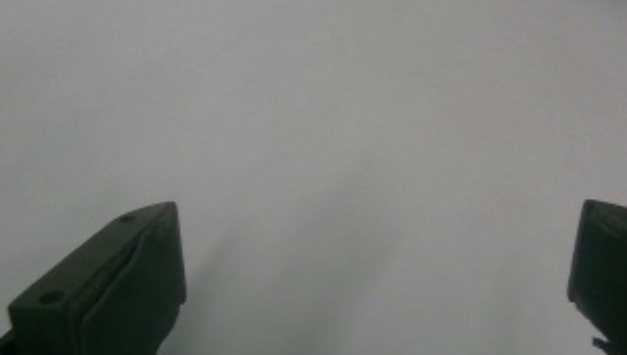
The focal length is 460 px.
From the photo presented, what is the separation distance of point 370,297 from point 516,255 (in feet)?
0.20

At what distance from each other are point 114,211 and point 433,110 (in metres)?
0.12

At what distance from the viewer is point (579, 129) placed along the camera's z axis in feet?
0.67

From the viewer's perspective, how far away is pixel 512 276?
0.15 meters

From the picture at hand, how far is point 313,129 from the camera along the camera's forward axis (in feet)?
0.53

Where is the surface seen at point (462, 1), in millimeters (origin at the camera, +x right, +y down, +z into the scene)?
(73, -86, 223)

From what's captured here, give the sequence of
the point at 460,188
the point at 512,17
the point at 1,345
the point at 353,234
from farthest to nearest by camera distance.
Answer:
the point at 512,17 > the point at 460,188 > the point at 353,234 > the point at 1,345

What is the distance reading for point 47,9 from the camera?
15.2cm

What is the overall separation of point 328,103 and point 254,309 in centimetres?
7.9

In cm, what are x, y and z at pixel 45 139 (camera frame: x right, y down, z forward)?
(-7.6, -1.1, 13.2)

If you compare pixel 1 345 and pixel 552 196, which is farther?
pixel 552 196

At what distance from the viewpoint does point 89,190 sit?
12.9 cm

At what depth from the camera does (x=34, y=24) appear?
0.488 ft

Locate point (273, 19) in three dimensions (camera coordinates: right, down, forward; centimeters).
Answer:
(-1.5, -6.1, 18.0)

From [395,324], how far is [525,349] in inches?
1.84

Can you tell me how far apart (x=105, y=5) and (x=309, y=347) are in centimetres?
13.2

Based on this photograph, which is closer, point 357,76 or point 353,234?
point 353,234

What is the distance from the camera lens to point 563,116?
0.20 m

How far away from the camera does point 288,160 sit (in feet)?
0.50

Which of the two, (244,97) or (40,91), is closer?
(40,91)

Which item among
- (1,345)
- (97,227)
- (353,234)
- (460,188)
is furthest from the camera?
(460,188)

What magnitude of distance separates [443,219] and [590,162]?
0.285ft

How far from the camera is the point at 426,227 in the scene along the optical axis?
0.507ft
